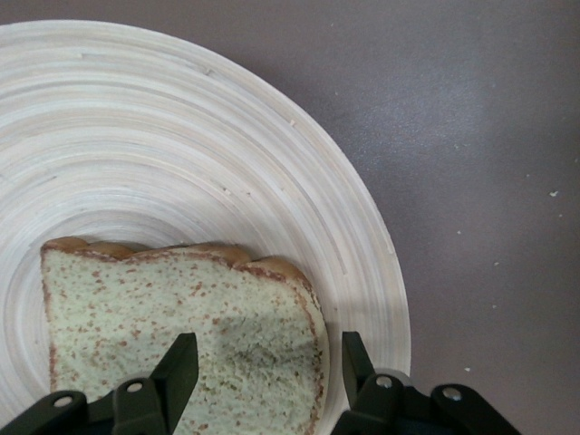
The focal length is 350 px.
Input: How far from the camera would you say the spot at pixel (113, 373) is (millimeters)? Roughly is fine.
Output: Approx. 178 mm.
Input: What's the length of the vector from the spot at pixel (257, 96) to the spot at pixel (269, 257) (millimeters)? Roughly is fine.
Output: Approx. 76 mm.
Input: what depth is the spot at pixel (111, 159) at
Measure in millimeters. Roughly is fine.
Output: Approx. 175 mm.
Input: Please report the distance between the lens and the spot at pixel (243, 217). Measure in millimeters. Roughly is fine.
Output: Approx. 174 mm.
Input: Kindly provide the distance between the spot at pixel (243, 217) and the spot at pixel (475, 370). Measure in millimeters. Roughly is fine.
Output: Approx. 158 mm.
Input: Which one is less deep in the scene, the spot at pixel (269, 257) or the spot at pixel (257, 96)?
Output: The spot at pixel (257, 96).
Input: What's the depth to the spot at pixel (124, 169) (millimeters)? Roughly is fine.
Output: Approx. 176 mm.
